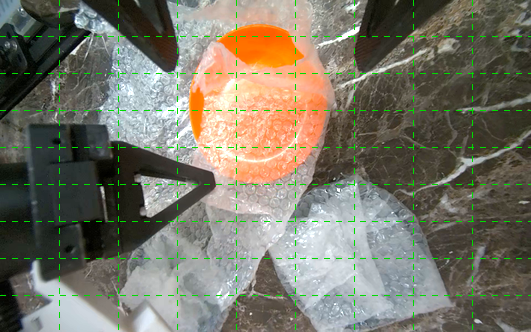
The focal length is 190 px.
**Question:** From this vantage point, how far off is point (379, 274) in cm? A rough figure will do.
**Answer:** It's roughly 18 cm from the lens.

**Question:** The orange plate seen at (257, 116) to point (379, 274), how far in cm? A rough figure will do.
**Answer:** Around 19 cm.

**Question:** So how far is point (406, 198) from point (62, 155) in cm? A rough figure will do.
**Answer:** About 26 cm, straight-line.

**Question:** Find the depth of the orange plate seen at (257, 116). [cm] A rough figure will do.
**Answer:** Roughly 20 cm.

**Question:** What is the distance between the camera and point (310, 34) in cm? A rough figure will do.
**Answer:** Estimated at 19 cm.

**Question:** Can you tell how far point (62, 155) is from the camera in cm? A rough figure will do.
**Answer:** Depth: 9 cm.

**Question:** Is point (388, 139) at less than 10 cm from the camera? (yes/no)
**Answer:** no

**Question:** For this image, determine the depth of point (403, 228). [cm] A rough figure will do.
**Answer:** 18 cm.

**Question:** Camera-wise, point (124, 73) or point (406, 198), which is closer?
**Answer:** Point (406, 198) is closest.

